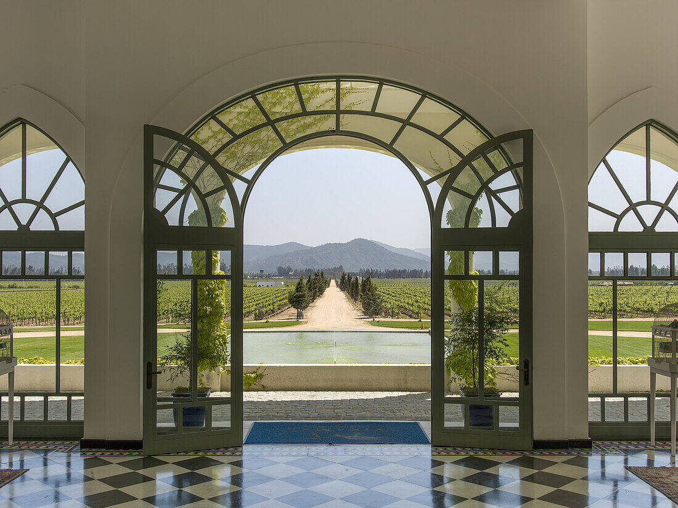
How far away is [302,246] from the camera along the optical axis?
36781 mm

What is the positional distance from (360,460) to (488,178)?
3062mm

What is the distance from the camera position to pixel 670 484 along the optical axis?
445cm

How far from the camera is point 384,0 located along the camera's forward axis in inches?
220

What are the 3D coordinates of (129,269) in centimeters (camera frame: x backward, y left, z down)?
(-541, 211, 15)

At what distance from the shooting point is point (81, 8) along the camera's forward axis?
5.90m

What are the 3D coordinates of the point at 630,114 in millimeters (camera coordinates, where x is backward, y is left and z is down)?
(-5828, -3159, -1515)

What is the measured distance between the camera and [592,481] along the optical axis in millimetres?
4566

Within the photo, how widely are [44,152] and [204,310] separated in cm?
260

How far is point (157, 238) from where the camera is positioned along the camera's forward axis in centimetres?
525

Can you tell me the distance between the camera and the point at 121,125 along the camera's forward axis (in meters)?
5.50

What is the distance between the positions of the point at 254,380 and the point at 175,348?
291 centimetres

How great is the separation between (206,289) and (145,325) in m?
0.66

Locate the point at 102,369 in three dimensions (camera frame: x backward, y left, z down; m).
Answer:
(-5.36, 2.35, 1.15)

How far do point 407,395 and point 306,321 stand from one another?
24.1m

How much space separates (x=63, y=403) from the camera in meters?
5.82

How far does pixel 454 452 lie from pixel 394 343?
16729 mm

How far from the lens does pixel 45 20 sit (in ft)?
19.4
